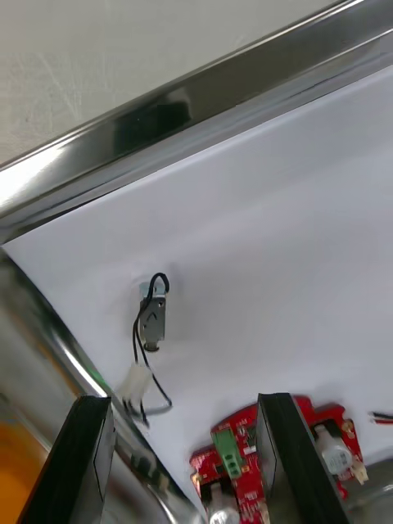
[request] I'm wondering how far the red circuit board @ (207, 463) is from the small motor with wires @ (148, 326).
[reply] Approximately 9.3 centimetres
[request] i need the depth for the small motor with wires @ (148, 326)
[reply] Approximately 13.3 centimetres
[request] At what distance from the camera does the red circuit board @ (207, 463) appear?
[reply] Approximately 16.9 centimetres
